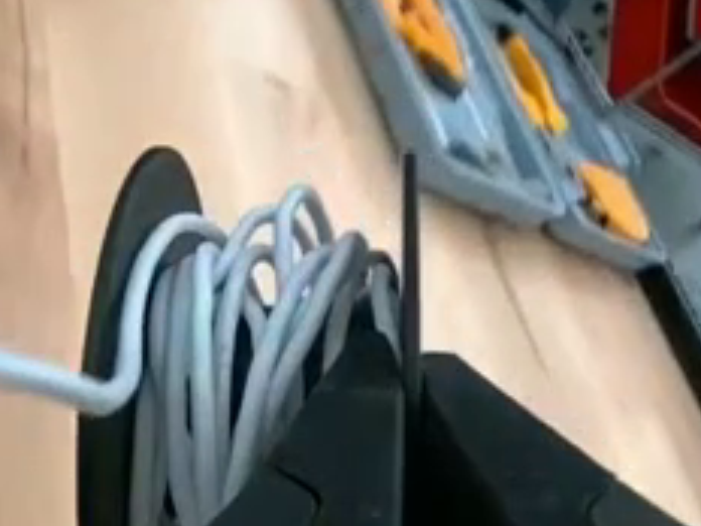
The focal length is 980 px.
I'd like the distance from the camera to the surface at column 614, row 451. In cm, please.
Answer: about 49.5 cm
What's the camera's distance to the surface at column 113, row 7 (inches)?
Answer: about 15.1 in
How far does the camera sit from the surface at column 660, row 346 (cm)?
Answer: about 62.1 cm
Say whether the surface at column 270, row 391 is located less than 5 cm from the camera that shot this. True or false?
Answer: false
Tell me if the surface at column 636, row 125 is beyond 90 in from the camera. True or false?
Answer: true
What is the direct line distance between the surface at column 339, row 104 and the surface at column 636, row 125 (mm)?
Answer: about 2957 mm
